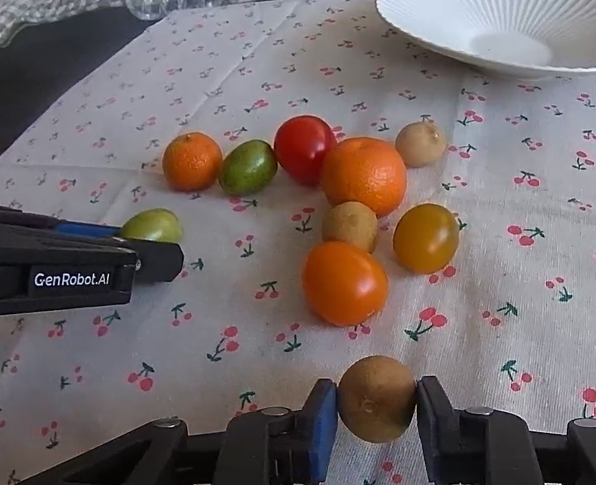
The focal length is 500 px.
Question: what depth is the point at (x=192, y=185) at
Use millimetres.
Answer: 295 millimeters

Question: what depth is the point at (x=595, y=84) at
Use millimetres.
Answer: 316 millimeters

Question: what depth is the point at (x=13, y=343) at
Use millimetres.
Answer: 246 millimeters

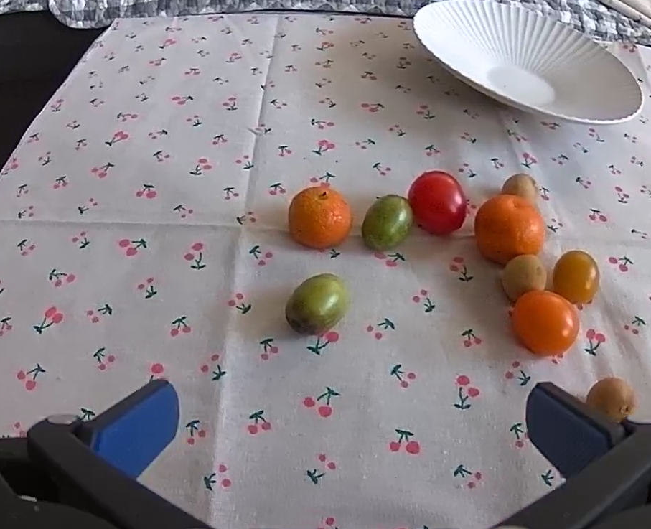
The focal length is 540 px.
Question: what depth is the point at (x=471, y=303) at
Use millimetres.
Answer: 295 millimeters

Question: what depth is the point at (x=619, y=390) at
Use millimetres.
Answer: 233 millimeters

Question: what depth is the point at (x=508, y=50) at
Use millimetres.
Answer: 476 millimeters

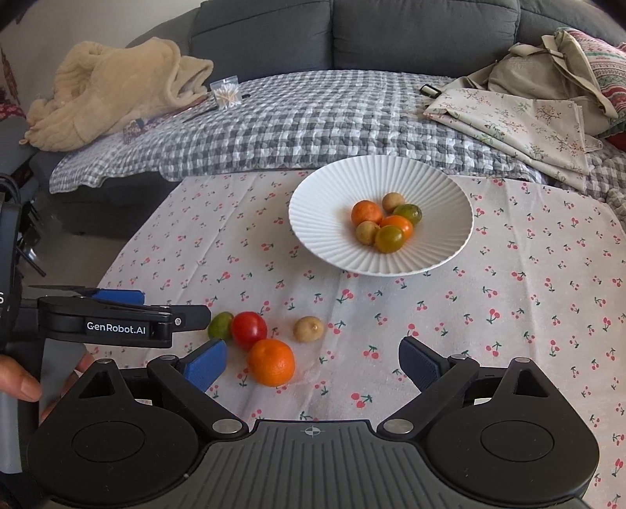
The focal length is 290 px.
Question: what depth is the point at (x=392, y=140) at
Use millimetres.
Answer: 422 millimeters

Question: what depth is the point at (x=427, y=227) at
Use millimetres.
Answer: 322 millimeters

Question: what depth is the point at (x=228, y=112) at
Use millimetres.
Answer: 595 millimeters

